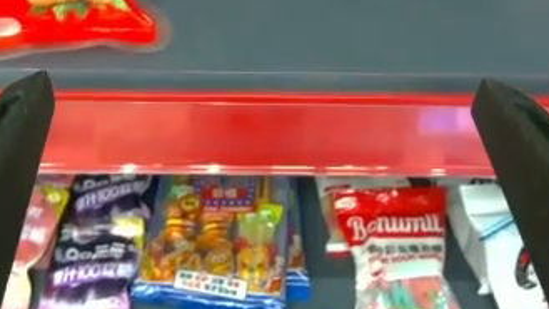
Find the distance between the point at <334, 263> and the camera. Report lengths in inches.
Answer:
25.2 inches or so.
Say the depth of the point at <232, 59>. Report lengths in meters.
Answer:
About 0.259 meters from the camera.
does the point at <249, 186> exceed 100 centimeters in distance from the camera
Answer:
no
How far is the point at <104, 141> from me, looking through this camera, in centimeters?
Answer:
The point at <104, 141> sits about 25.3 centimeters away.
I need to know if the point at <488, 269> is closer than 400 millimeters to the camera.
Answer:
no
